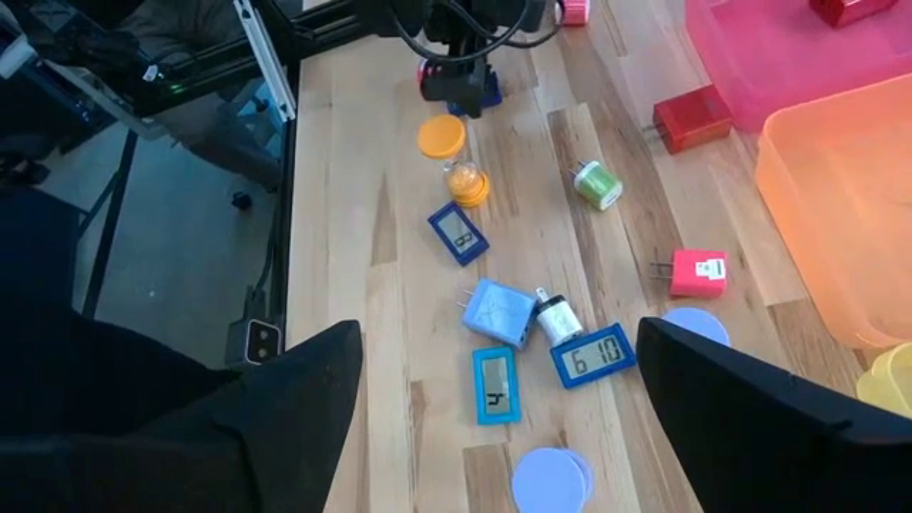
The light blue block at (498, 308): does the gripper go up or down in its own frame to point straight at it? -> Move down.
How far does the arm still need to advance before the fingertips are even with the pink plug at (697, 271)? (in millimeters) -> 238 millimeters or so.
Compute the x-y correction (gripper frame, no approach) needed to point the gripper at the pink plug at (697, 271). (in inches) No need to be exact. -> It's 7 inches right and 3 inches down.
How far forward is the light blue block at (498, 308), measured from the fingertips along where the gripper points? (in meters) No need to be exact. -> 0.27 meters along the approach axis.
